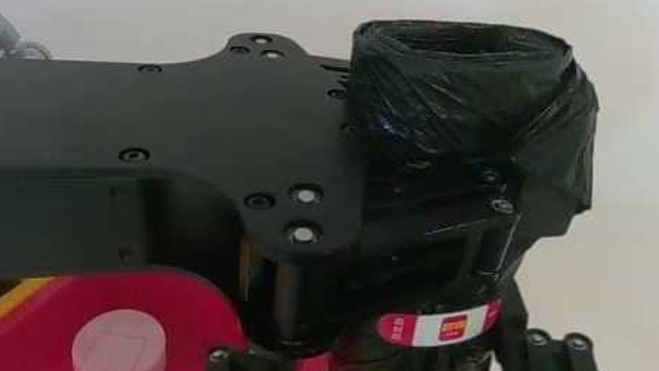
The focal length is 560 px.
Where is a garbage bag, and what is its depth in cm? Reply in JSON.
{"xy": [441, 90], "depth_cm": 10.3}
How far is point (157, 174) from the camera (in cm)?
9.3
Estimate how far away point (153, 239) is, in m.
0.100
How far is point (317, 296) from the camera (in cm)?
9.2
